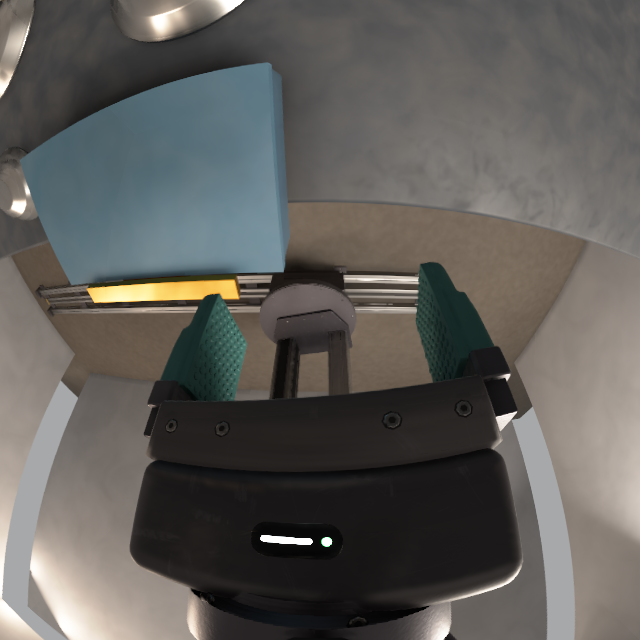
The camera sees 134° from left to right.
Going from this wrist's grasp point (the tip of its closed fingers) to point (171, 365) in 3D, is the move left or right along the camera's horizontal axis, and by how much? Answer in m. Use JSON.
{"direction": "left", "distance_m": 0.058}

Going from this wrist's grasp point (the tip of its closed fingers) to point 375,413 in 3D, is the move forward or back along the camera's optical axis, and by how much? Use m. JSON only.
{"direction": "back", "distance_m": 0.070}

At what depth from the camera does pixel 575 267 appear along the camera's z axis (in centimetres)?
116.9

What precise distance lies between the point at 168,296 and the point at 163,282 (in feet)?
0.052

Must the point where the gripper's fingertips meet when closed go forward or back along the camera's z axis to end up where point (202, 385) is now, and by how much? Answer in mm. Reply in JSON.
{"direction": "back", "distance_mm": 32}

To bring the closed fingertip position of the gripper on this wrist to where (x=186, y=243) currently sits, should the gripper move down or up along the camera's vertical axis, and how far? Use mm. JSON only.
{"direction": "up", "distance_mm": 57}

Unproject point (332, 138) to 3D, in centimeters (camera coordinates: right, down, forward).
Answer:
(1.1, -15.3, 19.7)

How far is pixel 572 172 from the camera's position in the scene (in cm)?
18.1

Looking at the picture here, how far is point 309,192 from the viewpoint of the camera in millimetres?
233

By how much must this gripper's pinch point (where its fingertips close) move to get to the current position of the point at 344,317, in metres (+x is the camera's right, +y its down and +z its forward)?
(0.106, -0.005, 1.061)

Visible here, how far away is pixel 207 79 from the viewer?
11.4 centimetres

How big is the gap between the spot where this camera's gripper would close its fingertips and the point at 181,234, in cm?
14.4

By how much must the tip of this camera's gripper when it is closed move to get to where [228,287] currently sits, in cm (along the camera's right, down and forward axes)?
(-7.8, -2.1, 9.0)

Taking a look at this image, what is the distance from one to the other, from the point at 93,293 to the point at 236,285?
0.173 metres

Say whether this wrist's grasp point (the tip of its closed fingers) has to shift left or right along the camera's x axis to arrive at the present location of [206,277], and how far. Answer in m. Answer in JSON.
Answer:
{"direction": "left", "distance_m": 0.099}

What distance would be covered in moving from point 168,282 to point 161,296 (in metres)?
0.021

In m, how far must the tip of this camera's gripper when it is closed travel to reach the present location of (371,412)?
0.076

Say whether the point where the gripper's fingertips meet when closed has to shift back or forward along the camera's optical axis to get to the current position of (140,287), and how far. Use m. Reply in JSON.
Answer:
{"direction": "forward", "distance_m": 0.088}

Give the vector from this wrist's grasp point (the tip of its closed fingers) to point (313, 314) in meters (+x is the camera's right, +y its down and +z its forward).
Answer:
(-0.029, -0.017, 1.028)

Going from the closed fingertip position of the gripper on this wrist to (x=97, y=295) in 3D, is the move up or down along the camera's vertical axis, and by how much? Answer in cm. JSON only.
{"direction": "up", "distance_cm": 2.0}
